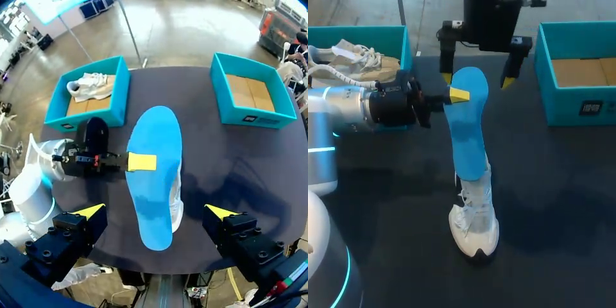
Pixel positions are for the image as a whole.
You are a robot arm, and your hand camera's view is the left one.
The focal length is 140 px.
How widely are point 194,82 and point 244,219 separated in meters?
0.634

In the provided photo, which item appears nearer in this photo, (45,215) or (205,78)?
(45,215)

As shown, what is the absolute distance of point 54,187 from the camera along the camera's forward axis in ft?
1.786

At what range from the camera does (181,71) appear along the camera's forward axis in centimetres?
57.4

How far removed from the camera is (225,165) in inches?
18.46

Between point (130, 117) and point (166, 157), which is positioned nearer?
point (166, 157)

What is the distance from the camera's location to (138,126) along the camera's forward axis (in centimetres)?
22.1

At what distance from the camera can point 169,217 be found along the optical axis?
20.2 centimetres

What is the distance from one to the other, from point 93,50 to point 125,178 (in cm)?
272.9

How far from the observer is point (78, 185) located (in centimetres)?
52.8

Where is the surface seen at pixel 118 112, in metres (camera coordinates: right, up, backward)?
(-0.134, 0.159, -0.482)

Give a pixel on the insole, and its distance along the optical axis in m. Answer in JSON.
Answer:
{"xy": [156, 186], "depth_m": 0.198}

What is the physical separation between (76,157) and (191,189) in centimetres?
41.0

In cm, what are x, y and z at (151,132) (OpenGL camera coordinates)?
(-0.4, 3.4, -21.2)

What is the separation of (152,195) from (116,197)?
1.138 feet

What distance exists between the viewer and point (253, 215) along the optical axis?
40.9cm

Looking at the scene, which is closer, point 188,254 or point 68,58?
point 188,254

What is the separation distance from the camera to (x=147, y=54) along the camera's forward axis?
5.357ft
